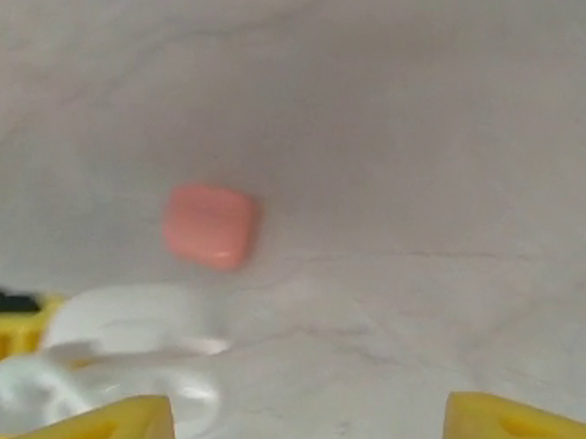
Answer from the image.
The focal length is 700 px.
- In this picture, how far from the camera is the spot at pixel (x=309, y=275)? In inches, please. Format: JSON
- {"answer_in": 14.2}
- Is the spot at pixel (x=23, y=13) farther from the camera than the spot at pixel (x=170, y=13), or is it the other way around? Format: JSON
- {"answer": "spot at pixel (x=23, y=13)"}
- Quick one: depth of the spot at pixel (x=548, y=210)? In inches, please. Format: JSON
- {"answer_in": 11.5}
- Is the spot at pixel (x=399, y=295) farther from the camera than the spot at pixel (x=585, y=198)? Format: JSON
- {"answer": true}
- what is distance of the spot at pixel (x=103, y=191) to the camera
In inches, please. Format: JSON
- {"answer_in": 18.4}
